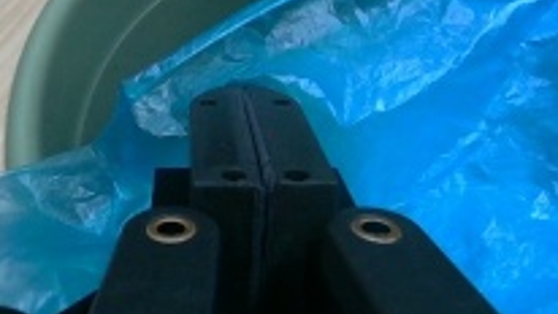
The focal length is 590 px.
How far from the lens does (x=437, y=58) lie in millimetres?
155

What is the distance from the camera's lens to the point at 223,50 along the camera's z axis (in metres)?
0.15

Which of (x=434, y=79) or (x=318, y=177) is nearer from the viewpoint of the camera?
(x=318, y=177)

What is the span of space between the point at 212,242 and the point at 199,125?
31 mm

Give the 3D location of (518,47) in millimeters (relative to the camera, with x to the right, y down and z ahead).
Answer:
(60, -28, 159)

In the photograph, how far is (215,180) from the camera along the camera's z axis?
8.1 centimetres

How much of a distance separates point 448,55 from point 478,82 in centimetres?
1.1

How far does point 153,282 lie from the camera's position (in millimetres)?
63

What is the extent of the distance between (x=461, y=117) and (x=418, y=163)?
0.060 feet

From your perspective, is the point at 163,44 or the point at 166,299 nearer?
the point at 166,299

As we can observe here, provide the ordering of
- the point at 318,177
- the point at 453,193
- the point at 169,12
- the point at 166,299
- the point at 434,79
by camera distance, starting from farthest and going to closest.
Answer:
the point at 169,12 → the point at 434,79 → the point at 453,193 → the point at 318,177 → the point at 166,299

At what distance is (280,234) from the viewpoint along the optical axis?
8.2cm

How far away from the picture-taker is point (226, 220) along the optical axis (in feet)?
0.27

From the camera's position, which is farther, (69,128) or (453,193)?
(69,128)

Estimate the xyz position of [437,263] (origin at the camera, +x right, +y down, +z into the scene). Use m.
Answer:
(0.018, 0.012, 0.071)

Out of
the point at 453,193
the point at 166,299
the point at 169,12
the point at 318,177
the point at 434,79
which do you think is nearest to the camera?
the point at 166,299

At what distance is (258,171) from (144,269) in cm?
2.5

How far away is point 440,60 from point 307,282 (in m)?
0.09

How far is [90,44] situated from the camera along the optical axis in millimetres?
170

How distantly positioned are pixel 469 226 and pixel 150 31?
0.417 ft

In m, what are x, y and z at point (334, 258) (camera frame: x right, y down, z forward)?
(0.006, 0.012, 0.074)

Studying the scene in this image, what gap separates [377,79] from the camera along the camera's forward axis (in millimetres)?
150

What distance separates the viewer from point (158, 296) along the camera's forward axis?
61mm
